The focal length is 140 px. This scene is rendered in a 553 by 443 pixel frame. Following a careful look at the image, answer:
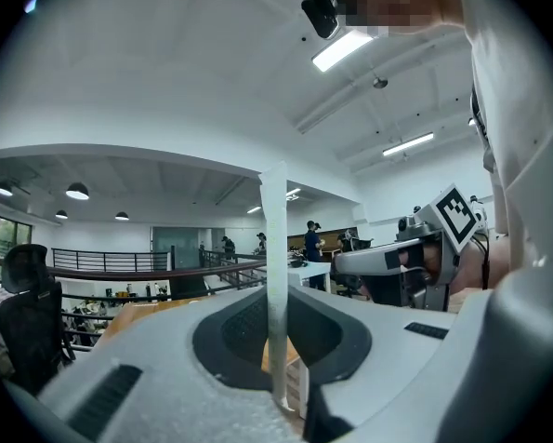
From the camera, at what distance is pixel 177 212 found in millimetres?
5806

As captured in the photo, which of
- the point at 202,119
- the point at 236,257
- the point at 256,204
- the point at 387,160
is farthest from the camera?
the point at 256,204

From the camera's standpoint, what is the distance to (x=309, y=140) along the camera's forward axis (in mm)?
2945

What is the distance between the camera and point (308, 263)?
99.56 inches

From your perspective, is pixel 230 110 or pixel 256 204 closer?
pixel 230 110

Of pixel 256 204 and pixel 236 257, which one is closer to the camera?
pixel 236 257

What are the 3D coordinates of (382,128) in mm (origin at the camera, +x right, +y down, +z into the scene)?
(2624, -2276, 2581)

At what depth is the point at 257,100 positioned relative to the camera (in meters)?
2.119

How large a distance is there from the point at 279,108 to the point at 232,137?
1.396 meters

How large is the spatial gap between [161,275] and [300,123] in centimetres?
340.1

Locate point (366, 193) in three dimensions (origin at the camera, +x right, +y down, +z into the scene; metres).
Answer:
(3.080, -0.958, 4.260)

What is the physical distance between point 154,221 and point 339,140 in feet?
25.466

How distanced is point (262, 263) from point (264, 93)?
9.356 ft

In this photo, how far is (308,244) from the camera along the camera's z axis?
305.7 centimetres

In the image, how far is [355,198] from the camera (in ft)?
13.319

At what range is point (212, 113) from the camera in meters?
1.585

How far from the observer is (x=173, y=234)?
603.3 centimetres

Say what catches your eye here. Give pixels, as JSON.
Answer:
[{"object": "white straw", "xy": [274, 233]}]
